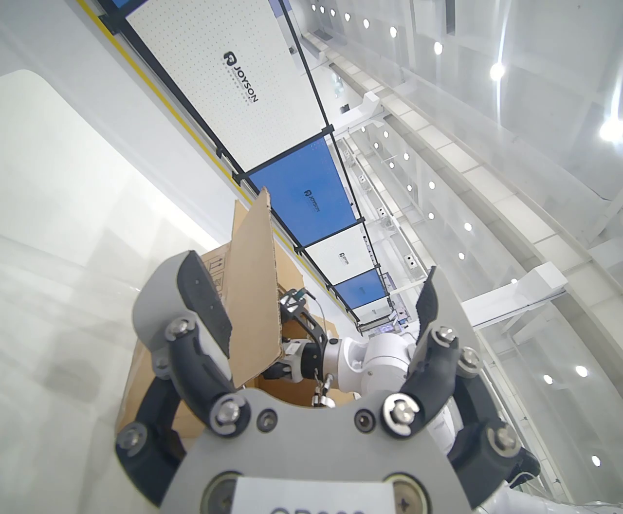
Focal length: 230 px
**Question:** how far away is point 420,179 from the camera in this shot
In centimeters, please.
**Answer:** 964 centimeters.

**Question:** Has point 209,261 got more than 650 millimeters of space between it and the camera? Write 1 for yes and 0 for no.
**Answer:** 0

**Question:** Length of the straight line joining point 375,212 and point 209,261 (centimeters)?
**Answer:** 990 centimeters.

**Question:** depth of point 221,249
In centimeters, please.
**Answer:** 37 centimeters.

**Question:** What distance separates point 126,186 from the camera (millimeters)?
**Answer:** 410 millimeters.

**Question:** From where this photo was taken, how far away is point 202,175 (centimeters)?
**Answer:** 190 centimeters.

